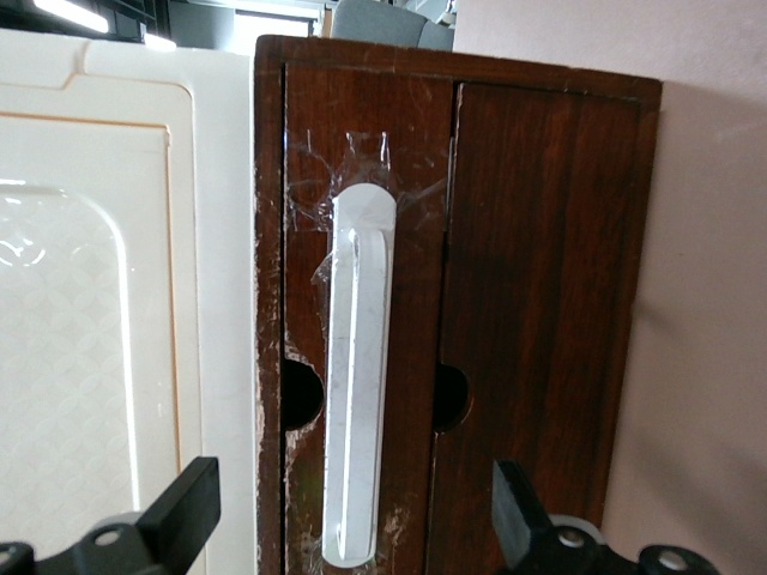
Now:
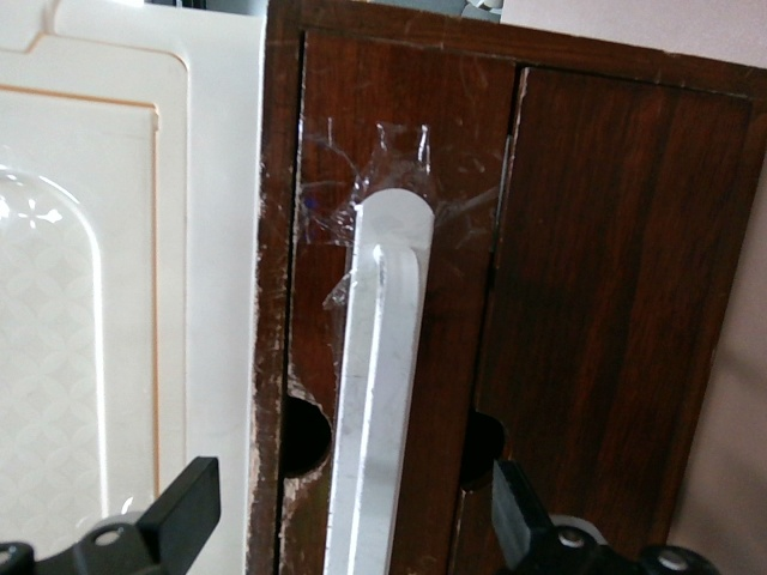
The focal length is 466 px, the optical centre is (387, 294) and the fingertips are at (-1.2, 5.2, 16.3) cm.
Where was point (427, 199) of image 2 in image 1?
[389, 190]
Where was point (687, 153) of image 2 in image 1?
[594, 145]
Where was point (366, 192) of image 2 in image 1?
[340, 187]
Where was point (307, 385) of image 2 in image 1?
[301, 348]
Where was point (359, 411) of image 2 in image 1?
[345, 367]
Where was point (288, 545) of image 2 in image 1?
[291, 488]
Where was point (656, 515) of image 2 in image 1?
[598, 446]
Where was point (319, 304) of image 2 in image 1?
[307, 280]
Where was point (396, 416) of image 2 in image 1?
[374, 361]
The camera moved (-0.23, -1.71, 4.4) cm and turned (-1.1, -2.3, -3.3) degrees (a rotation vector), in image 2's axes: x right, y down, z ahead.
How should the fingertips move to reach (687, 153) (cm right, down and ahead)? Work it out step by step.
Match in image 1: (594, 145)
Lens distortion: small
Corrected for the turn = (594, 145) rotated by (1.1, 2.3, 3.3) degrees = (627, 145)
Parallax in x = 627 - 687 = -60 px
Pixels from centre = 627 - 387 = 240 px
Depth = (focal length * move right - pixels from centre * move ahead) / parallax = (466 * (-0.23) - 240 * 4.4) / (-60) = (-107.18 - 1056) / (-60) = -1163.18 / (-60) = 19.4 cm
Right of the camera = (x - centre x) * depth / focal length = (687 - 387) * 19.4 / 466 = 12.5 cm
Down from the camera = (y - centre y) * depth / focal length = (153 - 294) * 19.4 / 466 = -5.9 cm
Offset = (right, down, depth) - fingertips = (12.5, -5.9, 19.4) - (-1.2, 5.2, 16.3) = (13.7, -11.1, 3.1) cm
Between the fingers? no
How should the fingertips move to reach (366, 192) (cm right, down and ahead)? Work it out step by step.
Match in image 1: (340, 187)
Lens distortion: small
Corrected for the turn = (340, 187) rotated by (1.1, 2.3, 3.3) degrees = (365, 176)
Parallax in y = 176 - 192 = -16 px
Pixels from centre = 176 - 294 = -118 px
Depth = (focal length * move down - pixels from centre * move ahead) / parallax = (466 * (-1.71) - (-118) * 4.4) / (-16) = (-796.86 - (-519.2)) / (-16) = -277.66 / (-16) = 17.4 cm
Right of the camera = (x - centre x) * depth / focal length = (366 - 387) * 17.4 / 466 = -0.8 cm
Down from the camera = (y - centre y) * depth / focal length = (192 - 294) * 17.4 / 466 = -3.8 cm
Offset = (right, down, depth) - fingertips = (-0.8, -3.8, 17.4) - (-1.2, 5.2, 16.3) = (0.4, -9.0, 1.1) cm
Between the fingers? no
